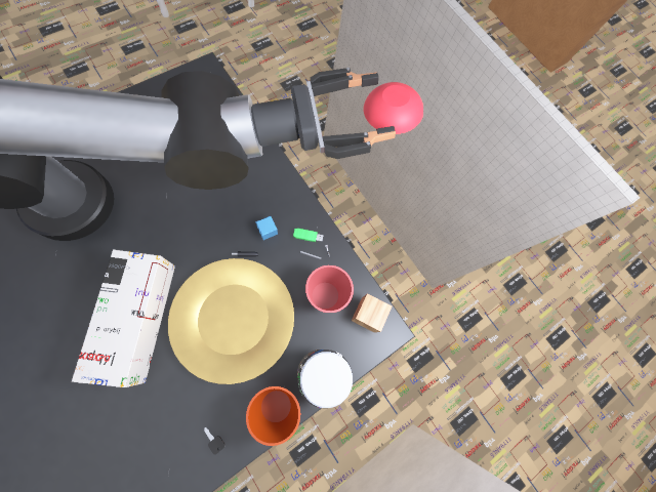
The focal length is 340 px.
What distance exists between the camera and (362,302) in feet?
1.865

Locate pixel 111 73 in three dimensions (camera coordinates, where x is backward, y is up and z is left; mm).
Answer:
(-1397, 707, 888)

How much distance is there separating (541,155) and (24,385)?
36.48 inches

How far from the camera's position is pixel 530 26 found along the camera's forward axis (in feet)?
5.253

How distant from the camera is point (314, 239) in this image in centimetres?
62.1

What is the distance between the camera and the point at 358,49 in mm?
890

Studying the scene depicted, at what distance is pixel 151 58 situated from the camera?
4.711 ft

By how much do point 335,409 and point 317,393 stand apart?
744 mm

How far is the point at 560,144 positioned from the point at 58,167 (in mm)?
796

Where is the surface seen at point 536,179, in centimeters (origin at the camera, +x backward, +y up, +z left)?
(-64.6, 12.5, -39.5)

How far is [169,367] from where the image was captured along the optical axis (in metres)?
0.544

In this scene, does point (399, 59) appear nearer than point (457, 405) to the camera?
Yes

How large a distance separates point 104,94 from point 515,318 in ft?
4.499

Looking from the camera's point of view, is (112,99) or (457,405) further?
(457,405)

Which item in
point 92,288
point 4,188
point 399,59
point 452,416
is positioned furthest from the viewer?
point 452,416

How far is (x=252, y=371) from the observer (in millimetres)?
542

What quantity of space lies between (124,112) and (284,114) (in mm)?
188

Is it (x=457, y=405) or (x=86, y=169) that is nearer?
(x=86, y=169)

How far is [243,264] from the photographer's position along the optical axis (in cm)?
59.0

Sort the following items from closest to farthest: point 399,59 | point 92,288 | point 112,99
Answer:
point 112,99 → point 92,288 → point 399,59

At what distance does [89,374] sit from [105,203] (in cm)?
27.8

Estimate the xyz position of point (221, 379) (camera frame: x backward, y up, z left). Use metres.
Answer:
(-0.534, -0.209, 0.166)

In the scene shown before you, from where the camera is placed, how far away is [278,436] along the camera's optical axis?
479 millimetres
